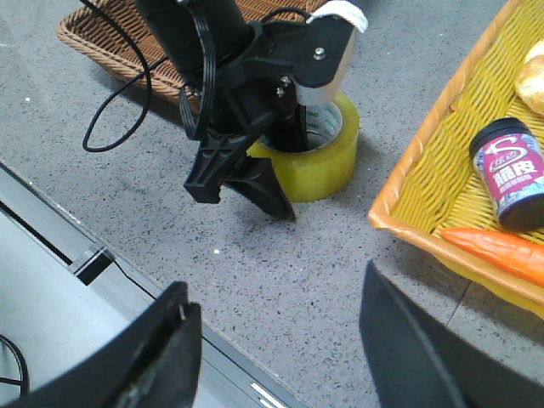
Prompt: Nudging the carrot sideways with fingers on its right side in the camera's view: toward the gripper or away from the gripper?
Response: toward the gripper

Prompt: In the picture, is moving to the carrot from the centre a move towards or away from the left edge?
Response: away from

